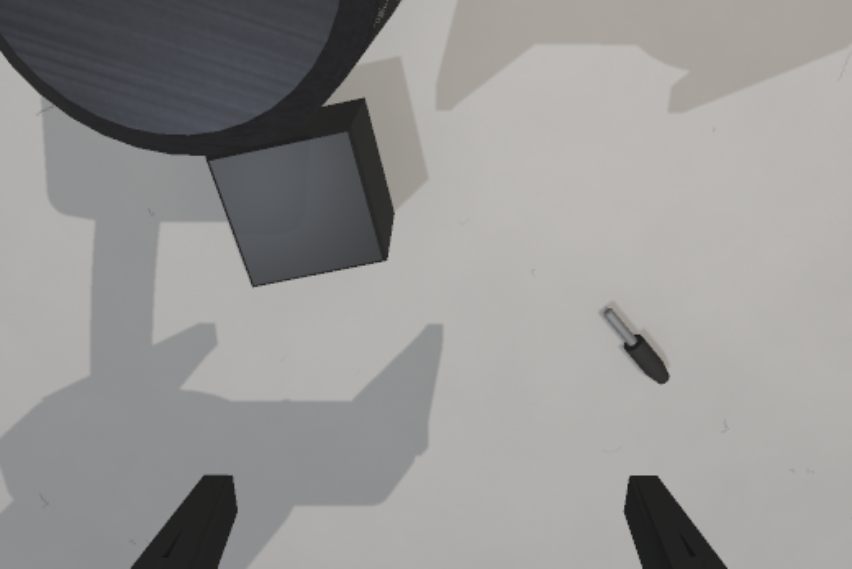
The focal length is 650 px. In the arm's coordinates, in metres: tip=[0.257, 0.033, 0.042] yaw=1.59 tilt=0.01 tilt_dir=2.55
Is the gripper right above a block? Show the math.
Block: at (308, 197)
Where the gripper would land: (432, 214)
Error right in the image ≈ -0.035 m
Error up in the image ≈ 0.022 m
Image right, in the arm's axes = (cos(yaw), sin(yaw)) = (cos(1.59), sin(1.59)) = (-0.019, 1.000)
Image up, in the arm's axes = (-sin(yaw), cos(yaw)) = (-1.000, -0.019)
Move = error right × image right + error up × image up = -0.035 × (-0.019, 1.000) + 0.022 × (-1.000, -0.019) = (-0.021, -0.035) m
Goal = tip + move = (0.257, 0.033) + (-0.021, -0.035) = (0.236, -0.002) m
Length of the move = √((-0.021)² + (-0.035)²) = 0.041 m
Lined up (within 0.02 m)? 0.041 ≥ 0.02, so no
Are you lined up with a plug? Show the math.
Plug: at (639, 350)
Where the gripper would land: (432, 214)
Error right in the image ≈ 0.079 m
Error up in the image ≈ -0.052 m
Image right, in the arm's axes = (cos(yaw), sin(yaw)) = (cos(1.59), sin(1.59)) = (-0.019, 1.000)
Image up, in the arm's axes = (-sin(yaw), cos(yaw)) = (-1.000, -0.019)
Move = error right × image right + error up × image up = 0.079 × (-0.019, 1.000) + (-0.052) × (-1.000, -0.019) = (0.050, 0.080) m
Goal = tip + move = (0.257, 0.033) + (0.050, 0.080) = (0.307, 0.113) m
Length of the move = √(0.050² + 0.080²) = 0.094 m
Lined up (within 0.02 m)? 0.094 ≥ 0.02, so no
